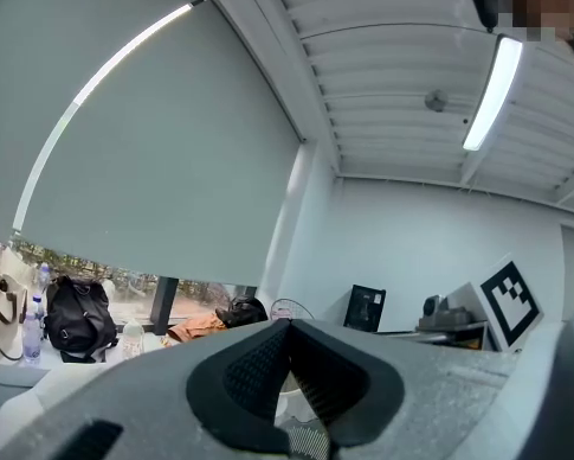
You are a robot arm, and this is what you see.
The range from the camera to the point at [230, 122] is 1.13 m.
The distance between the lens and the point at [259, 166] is 1.50 m.
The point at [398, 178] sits 2.43 m from the camera.
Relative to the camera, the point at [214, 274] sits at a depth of 1.22 m.
